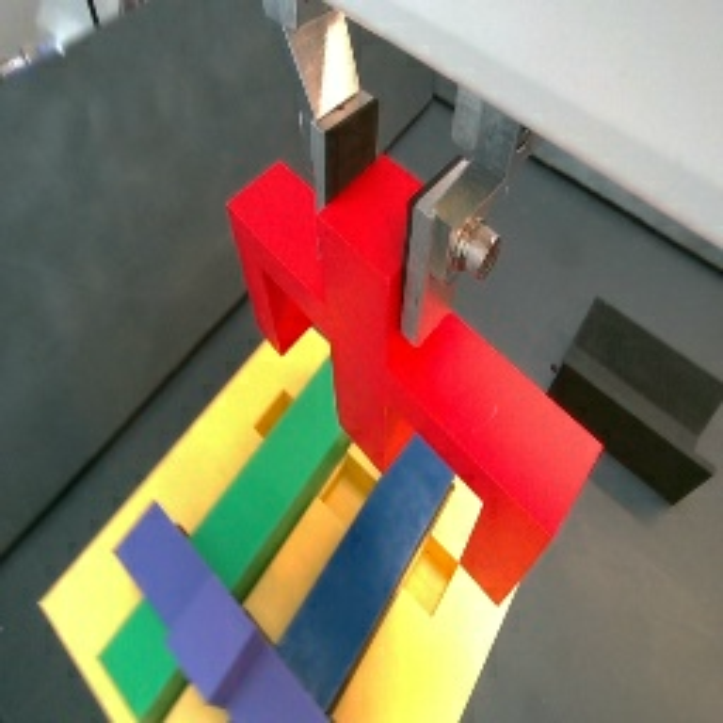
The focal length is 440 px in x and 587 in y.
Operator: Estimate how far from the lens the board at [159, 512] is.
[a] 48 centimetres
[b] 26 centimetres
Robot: [b] 26 centimetres
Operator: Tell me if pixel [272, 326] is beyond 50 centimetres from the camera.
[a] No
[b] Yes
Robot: [a] No
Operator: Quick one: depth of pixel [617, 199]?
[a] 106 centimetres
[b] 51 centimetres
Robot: [b] 51 centimetres
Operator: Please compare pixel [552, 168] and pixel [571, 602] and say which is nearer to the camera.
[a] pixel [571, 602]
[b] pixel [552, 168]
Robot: [a] pixel [571, 602]
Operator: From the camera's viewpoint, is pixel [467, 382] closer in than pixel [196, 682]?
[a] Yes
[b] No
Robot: [a] Yes
